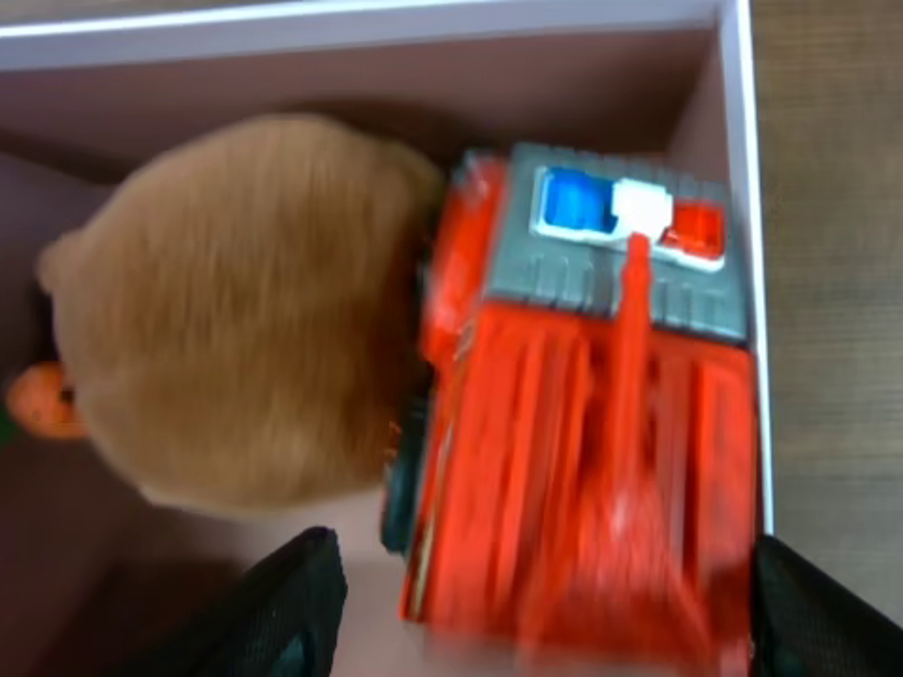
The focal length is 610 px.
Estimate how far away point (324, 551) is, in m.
0.09
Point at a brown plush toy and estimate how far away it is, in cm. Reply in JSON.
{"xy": [228, 284], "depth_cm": 12.3}
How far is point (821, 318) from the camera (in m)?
0.19
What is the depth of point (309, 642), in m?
0.08
